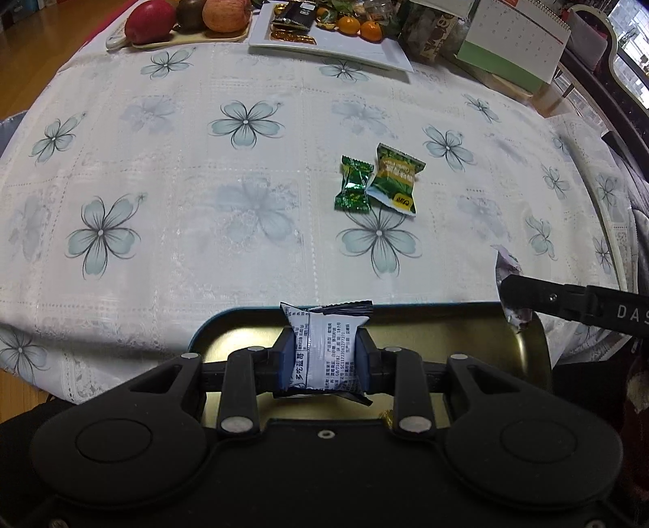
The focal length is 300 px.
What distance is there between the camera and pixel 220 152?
0.270m

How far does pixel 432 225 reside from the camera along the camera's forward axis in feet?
0.972

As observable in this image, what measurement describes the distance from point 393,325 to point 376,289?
0.035 metres

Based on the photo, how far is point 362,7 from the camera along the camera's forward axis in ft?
1.341

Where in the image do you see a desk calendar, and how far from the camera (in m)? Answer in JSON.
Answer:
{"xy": [515, 44], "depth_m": 0.392}

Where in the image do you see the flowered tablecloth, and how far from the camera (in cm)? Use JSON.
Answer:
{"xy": [202, 182], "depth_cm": 25.4}

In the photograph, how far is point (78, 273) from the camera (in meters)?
0.194

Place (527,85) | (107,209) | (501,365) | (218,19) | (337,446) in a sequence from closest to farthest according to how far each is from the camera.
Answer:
1. (337,446)
2. (107,209)
3. (501,365)
4. (218,19)
5. (527,85)

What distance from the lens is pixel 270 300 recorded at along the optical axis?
0.754 feet

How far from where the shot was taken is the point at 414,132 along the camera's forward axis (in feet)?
1.153

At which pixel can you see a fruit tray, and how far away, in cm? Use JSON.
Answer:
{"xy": [182, 36], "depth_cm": 34.0}

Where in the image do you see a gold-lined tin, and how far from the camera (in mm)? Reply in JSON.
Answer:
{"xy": [506, 349], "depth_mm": 256}

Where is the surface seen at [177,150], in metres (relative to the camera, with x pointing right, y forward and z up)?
(-0.150, 0.260, 0.114)

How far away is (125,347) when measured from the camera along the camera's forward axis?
0.640ft

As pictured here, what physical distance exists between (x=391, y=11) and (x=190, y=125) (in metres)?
0.425

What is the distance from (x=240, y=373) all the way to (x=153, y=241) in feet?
0.619

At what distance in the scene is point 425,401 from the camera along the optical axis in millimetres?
69

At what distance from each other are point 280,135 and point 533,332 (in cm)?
33.0

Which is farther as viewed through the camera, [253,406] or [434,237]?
[434,237]

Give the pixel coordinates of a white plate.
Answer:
[365,53]

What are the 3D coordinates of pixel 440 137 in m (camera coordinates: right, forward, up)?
(0.151, 0.362, 0.170)
